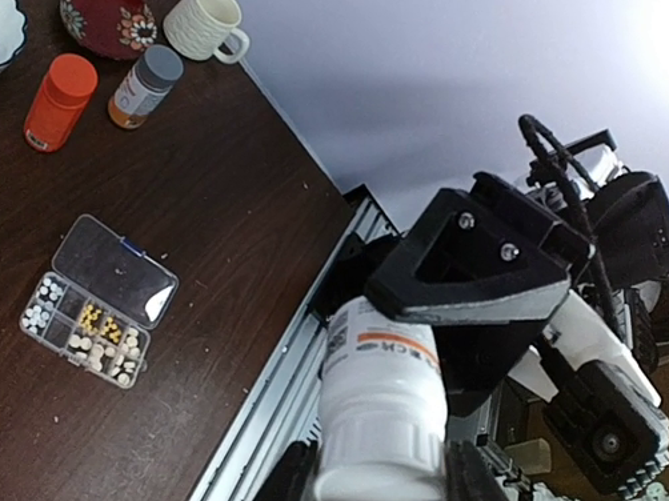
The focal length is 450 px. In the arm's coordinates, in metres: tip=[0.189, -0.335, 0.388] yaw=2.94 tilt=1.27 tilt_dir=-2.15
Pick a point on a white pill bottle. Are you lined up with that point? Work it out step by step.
White pill bottle: at (380, 485)
Spot straight below the gripper: (381, 464)
Gap right in the image ≈ -0.009 m
Gap up in the image ≈ -0.007 m
Image right, in the arm's axes = (cos(yaw), sin(yaw)) = (cos(2.94), sin(2.94)) = (-0.980, 0.200)
Image up, in the arm's axes = (-sin(yaw), cos(yaw)) = (-0.200, -0.980)
Move = gap right × image right + gap up × image up = -0.009 × (-0.980, 0.200) + (-0.007) × (-0.200, -0.980) = (0.010, 0.005) m
New position = tip + move = (0.189, -0.335) + (0.010, 0.005) = (0.199, -0.330) m
Distance to move = √(0.010² + 0.005²) = 0.011 m
Lined up (within 0.02 m)? 0.011 < 0.02, so yes
